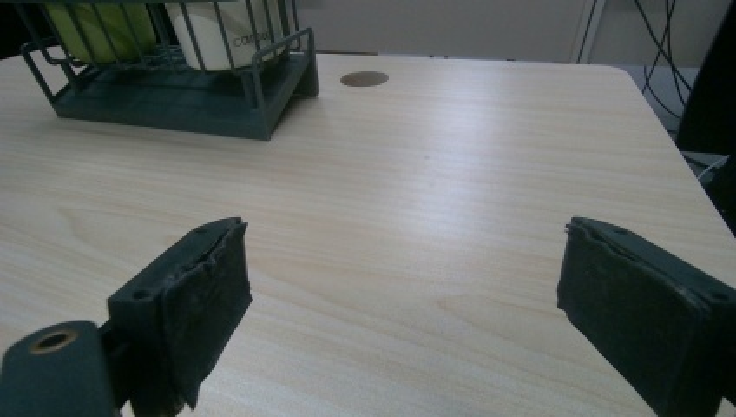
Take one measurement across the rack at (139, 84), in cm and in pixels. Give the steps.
Physical span ≈ 25.3 cm
Edges: (30, 70), (315, 70)
Apparent span = 315 - 30 = 285 px
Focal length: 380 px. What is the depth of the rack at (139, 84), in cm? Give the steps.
Distance = focal length · physical span / apparent span = 380 · 25.3 / 285 = 33.7 cm
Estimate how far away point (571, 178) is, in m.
0.23
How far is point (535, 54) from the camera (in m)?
1.41
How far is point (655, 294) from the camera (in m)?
0.07
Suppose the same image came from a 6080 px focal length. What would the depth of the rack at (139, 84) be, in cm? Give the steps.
Distance = focal length · physical span / apparent span = 6080 · 25.3 / 285 = 539.7 cm
